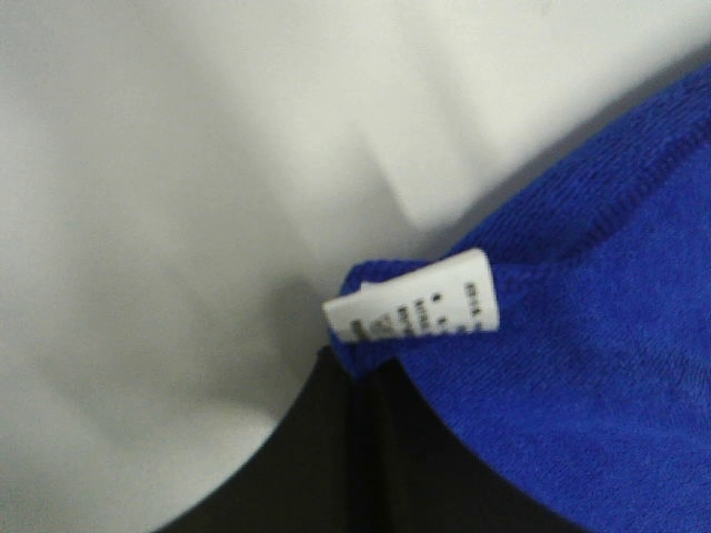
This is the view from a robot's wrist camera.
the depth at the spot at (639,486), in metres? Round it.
That's 0.14 m.

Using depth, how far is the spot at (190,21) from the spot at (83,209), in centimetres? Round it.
It's about 4 cm.

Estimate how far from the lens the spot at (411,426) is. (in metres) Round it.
Roughly 0.08 m from the viewpoint.

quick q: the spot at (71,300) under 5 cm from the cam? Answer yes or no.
no

